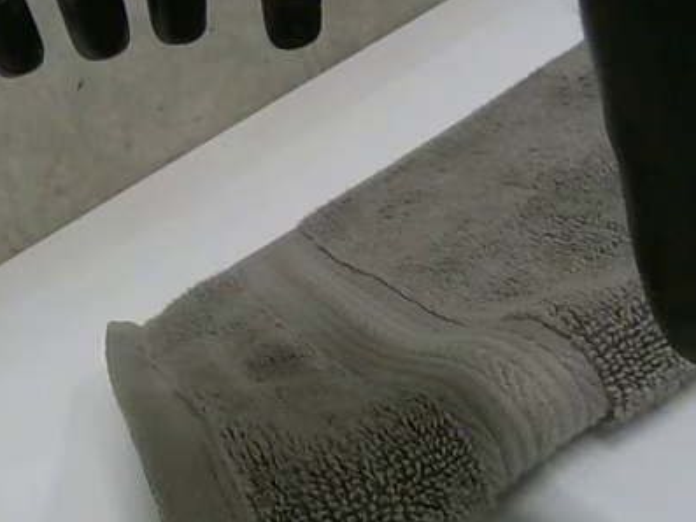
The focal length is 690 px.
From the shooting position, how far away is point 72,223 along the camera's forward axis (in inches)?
23.78

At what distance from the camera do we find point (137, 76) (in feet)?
2.022

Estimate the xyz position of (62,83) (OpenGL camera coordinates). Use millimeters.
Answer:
(-252, 157, -589)

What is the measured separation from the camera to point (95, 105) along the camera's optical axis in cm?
60.7

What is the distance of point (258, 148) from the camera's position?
56.7 centimetres

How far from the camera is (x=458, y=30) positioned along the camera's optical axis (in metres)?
0.636

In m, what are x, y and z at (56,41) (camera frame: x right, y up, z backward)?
(-0.252, 0.191, -0.576)

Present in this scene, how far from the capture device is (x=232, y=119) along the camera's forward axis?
26.18 inches

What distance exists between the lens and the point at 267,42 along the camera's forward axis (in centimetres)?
66.2

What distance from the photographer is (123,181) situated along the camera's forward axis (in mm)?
633

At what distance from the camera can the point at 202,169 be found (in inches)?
22.94
